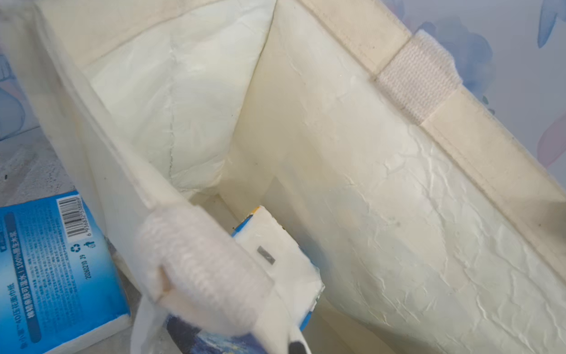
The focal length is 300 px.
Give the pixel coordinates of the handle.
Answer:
[197,277]

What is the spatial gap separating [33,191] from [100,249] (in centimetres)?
13.8

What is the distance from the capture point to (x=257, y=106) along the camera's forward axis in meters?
0.262

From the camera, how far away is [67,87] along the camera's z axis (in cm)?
9.5

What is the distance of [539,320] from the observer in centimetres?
18.1

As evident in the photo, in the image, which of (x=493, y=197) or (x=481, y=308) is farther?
(x=481, y=308)

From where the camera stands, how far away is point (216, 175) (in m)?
0.354

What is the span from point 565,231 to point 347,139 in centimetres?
13.1

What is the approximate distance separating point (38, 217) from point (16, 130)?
6.95 inches

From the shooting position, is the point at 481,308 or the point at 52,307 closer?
the point at 481,308

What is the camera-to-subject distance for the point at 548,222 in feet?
0.542

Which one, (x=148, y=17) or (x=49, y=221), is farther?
(x=49, y=221)

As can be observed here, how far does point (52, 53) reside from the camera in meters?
0.097

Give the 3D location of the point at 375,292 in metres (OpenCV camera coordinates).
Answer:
(0.082, 0.097, 0.268)

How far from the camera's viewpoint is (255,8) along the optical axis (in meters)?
0.194

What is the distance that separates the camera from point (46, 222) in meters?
0.288

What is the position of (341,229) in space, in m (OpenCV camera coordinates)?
(0.051, 0.043, 0.262)

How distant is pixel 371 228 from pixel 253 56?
152 mm
